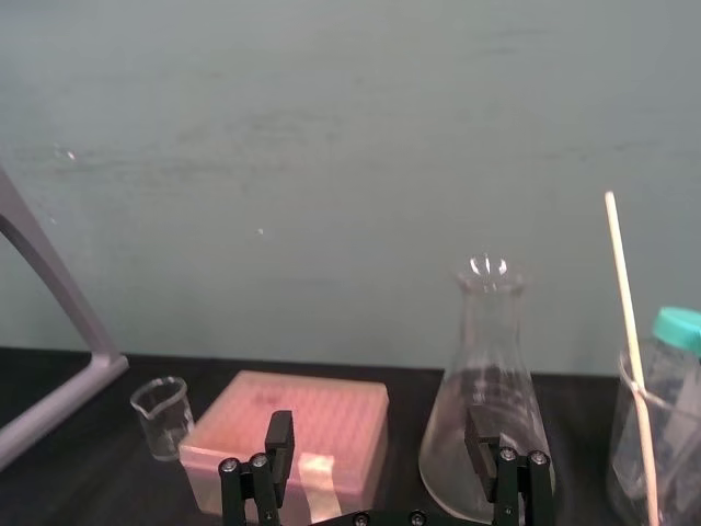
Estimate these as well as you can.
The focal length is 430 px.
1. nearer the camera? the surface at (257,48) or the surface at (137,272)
the surface at (257,48)
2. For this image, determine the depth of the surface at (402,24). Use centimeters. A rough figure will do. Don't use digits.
fifty-three centimetres
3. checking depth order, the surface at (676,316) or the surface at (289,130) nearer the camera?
the surface at (676,316)
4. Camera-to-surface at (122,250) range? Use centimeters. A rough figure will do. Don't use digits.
seventy-five centimetres
